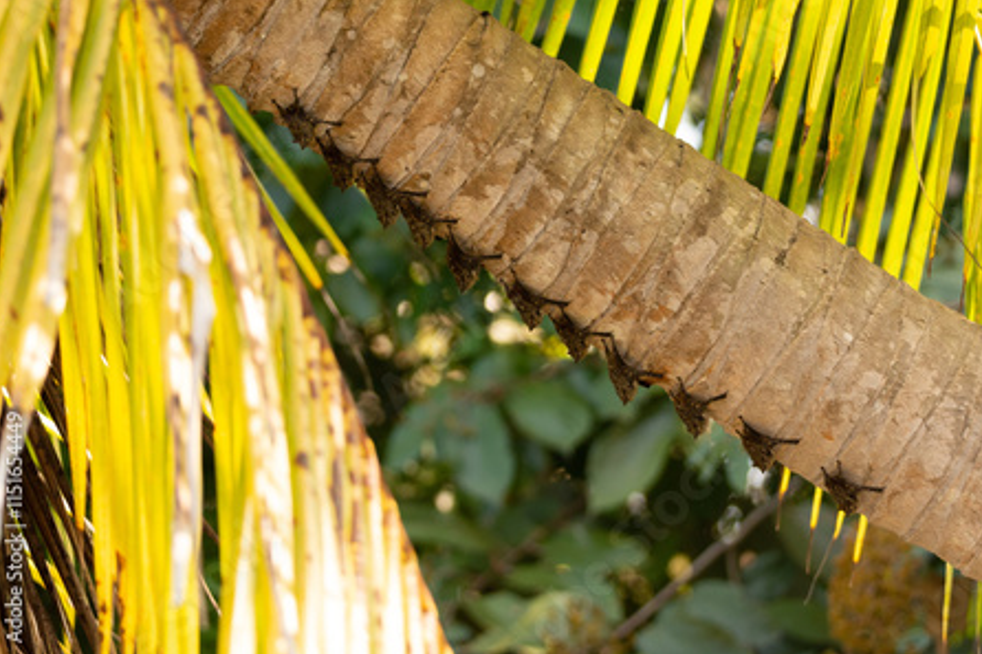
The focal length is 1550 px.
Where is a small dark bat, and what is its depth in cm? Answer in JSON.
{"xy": [624, 371], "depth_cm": 125.7}
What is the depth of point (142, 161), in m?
0.88
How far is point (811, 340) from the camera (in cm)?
123.6
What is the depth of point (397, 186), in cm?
121.0
